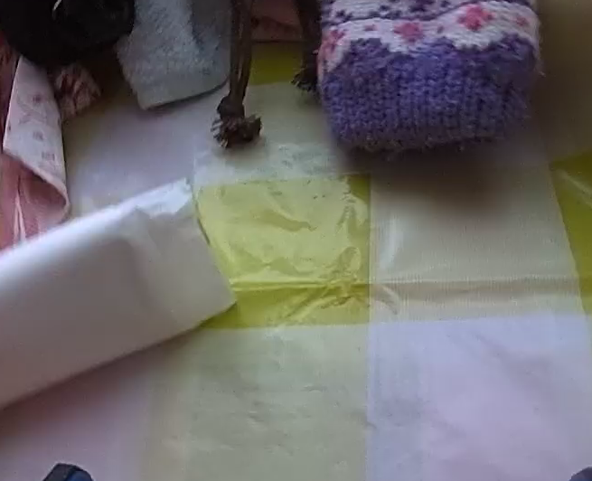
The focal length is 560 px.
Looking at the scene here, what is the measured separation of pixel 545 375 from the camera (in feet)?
0.362

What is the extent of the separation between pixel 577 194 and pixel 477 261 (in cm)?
3.7

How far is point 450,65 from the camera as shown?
0.437ft

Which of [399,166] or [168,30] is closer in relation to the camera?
[399,166]

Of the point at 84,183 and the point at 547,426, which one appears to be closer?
the point at 547,426

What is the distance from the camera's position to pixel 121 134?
0.644 ft

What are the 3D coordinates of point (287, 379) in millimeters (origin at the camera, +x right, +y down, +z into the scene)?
(-2, 31, 123)

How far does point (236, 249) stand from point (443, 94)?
0.223ft

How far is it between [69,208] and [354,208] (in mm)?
94

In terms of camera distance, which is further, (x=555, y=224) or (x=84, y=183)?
(x=84, y=183)

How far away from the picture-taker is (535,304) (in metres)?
0.121

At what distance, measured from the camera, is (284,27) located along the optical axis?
19.7 cm

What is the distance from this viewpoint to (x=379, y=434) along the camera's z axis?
111 mm

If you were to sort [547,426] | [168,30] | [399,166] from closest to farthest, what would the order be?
[547,426], [399,166], [168,30]

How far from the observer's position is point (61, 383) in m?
0.135

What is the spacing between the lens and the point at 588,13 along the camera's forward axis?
4.98 inches

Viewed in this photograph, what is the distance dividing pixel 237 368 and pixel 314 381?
1.9 centimetres

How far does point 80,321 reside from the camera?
123 mm

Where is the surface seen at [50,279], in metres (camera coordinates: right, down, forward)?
(-0.055, 0.008, 0.117)

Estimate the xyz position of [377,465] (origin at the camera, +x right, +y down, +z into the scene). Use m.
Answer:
(0.016, 0.046, 0.107)

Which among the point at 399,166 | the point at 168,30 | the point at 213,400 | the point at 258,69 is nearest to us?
the point at 213,400

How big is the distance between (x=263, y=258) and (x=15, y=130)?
0.107 meters

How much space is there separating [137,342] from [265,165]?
2.65 inches
